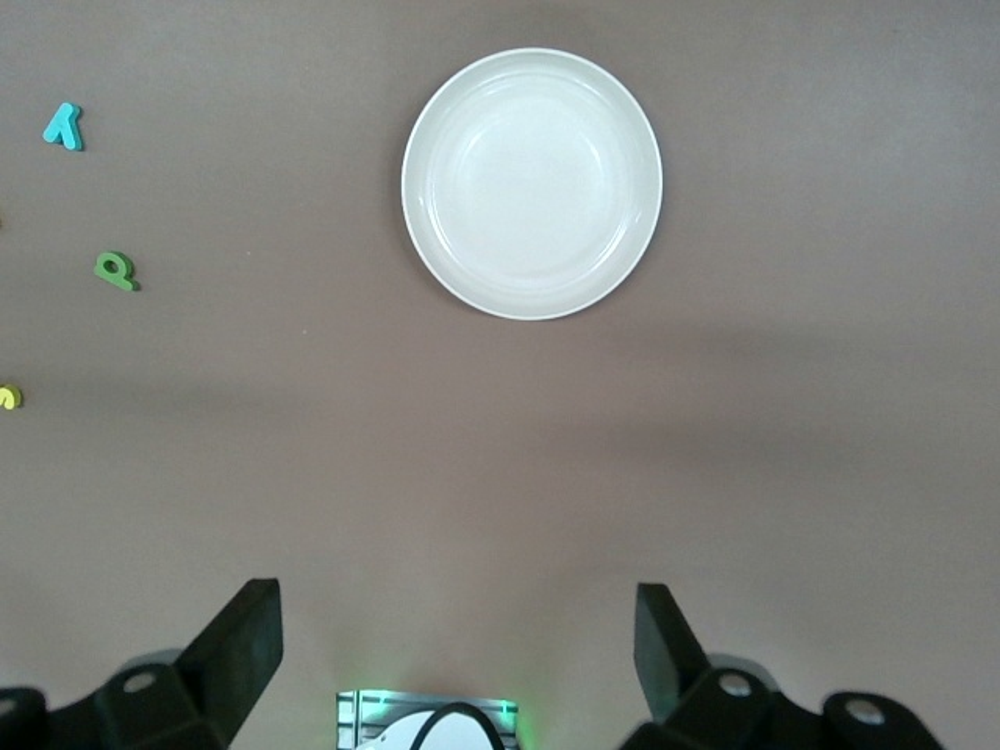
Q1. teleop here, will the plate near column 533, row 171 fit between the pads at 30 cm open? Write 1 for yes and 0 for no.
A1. 1

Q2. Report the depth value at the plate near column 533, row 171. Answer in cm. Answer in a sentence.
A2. In camera coordinates, the plate near column 533, row 171 has a depth of 47.1 cm.

